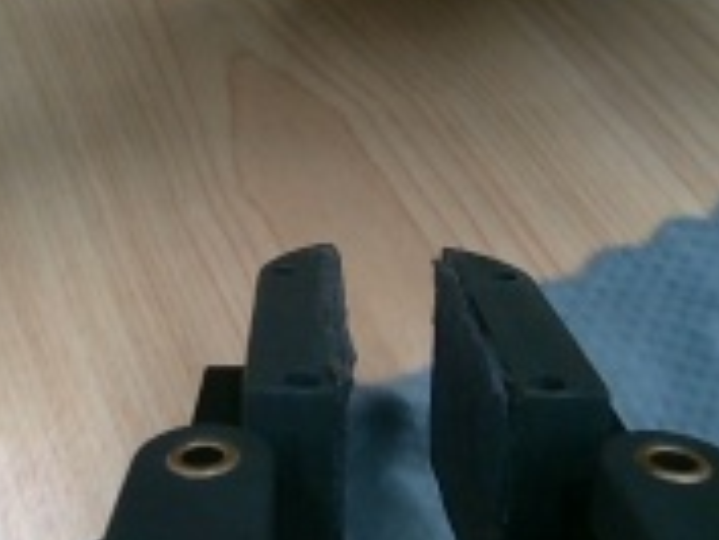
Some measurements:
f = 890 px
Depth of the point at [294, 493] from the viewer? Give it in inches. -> 3 inches
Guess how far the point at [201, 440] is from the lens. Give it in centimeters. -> 7 centimeters
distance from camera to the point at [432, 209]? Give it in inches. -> 6 inches
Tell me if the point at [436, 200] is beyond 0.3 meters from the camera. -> no
